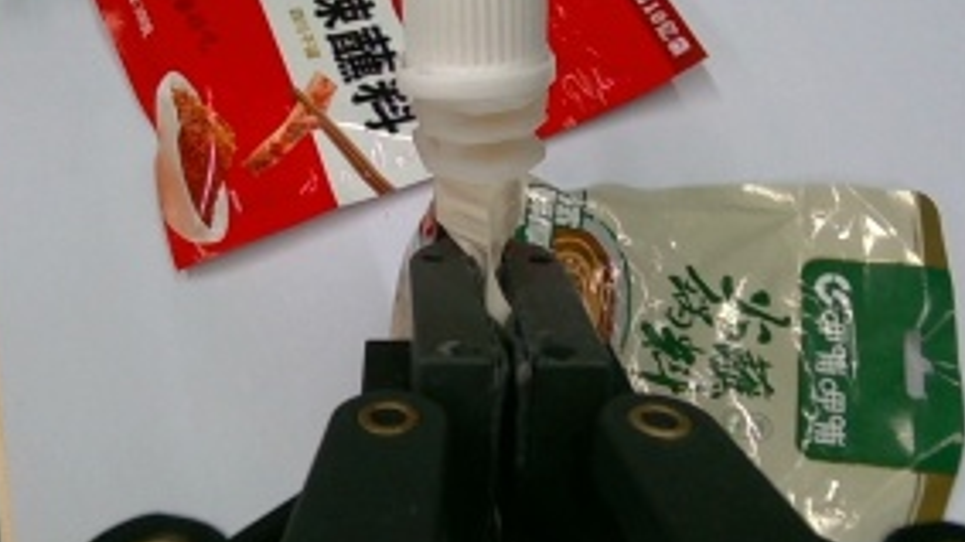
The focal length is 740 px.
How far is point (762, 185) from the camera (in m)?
0.289
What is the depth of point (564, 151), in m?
0.302
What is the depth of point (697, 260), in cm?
27.1
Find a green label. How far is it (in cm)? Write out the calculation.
Pixel: (881, 386)
Endpoints: (878, 466), (886, 265)
Size in pixels = √((886 - 878)² + (466 - 265)²) = 201 px
Real size ≈ 7.1 cm
Distance = focal length × real size / size in pixels = 740 × 7.1 / 201 = 26.1 cm
